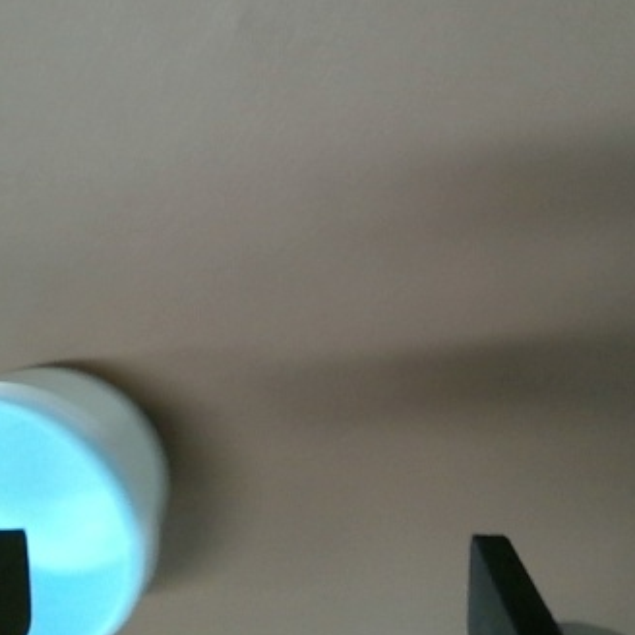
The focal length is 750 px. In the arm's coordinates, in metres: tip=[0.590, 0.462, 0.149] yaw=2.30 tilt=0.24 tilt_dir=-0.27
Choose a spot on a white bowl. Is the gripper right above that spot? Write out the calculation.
White bowl: pixel (142, 459)
Where the gripper would land: (349, 336)
Gap right in the picture ≈ -0.083 m
Gap up in the picture ≈ -0.049 m
Picture right, in the arm's axes = (cos(yaw), sin(yaw)) = (cos(2.30), sin(2.30)) = (-0.666, 0.746)
Picture up, in the arm's axes = (-sin(yaw), cos(yaw)) = (-0.746, -0.666)
Move = gap right · picture right + gap up · picture up = -0.083 · (-0.666, 0.746) + (-0.049) · (-0.746, -0.666) = (0.092, -0.029) m
Target = tip + move = (0.590, 0.462) + (0.092, -0.029) = (0.682, 0.433) m
Length of the move = √(0.092² + (-0.029)²) = 0.096 m
Lined up (within 0.02 m)? 0.096 ≥ 0.02, so no
